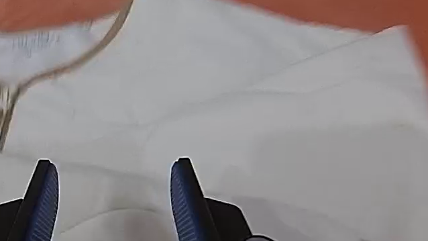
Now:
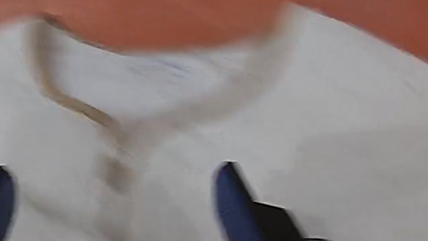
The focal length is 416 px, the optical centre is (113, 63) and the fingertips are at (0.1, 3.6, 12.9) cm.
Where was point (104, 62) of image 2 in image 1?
out of view
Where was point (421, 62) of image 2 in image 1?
[256, 10]
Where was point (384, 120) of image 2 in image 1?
[214, 55]
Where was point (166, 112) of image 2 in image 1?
[42, 72]
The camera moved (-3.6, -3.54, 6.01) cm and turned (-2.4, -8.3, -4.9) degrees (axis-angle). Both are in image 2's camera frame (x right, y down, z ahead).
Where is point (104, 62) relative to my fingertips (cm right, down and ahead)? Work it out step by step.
Same point in image 1: out of view, so can't triangulate
Depth by eye ~ 27.7 cm
Right of the camera = (x - centre x) * depth / focal length = (104 - 113) * 27.7 / 416 = -0.6 cm
Down from the camera = (y - centre y) * depth / focal length = (62 - 63) * 27.7 / 416 = -0.1 cm
From the fingertips = (right, down, depth) - fingertips = (-0.6, -0.1, 27.7) - (0.1, 3.6, 12.9) = (-0.7, -3.7, 14.8) cm
Between the fingers? no
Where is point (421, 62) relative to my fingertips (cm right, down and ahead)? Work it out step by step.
Same point in image 1: (256, 10)
Lens distortion: too large to triangulate
Depth by eye ~ 18.9 cm
Right of the camera ~ 17.6 cm
Down from the camera ~ 0.0 cm
From the fingertips = (right, down, depth) - fingertips = (17.6, 0.0, 18.9) - (0.1, 3.6, 12.9) = (17.5, -3.6, 6.0) cm
Between the fingers? no
